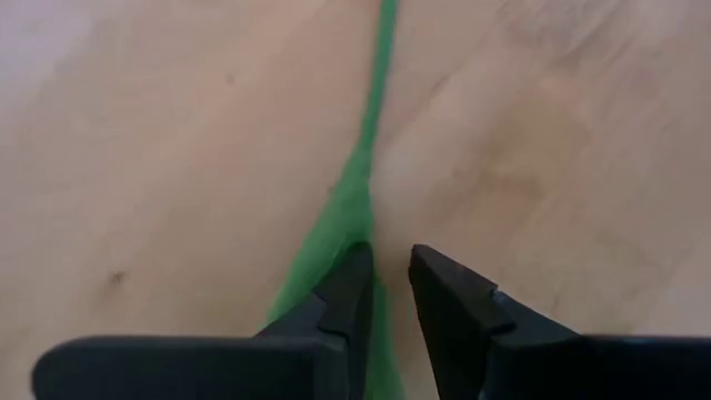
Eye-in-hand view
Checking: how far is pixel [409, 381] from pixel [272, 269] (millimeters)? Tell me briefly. 49 mm or so.
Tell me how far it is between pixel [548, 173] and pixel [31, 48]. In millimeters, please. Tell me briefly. Around 155 mm, point to point.
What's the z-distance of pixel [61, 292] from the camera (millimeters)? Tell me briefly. Close to 98 mm.
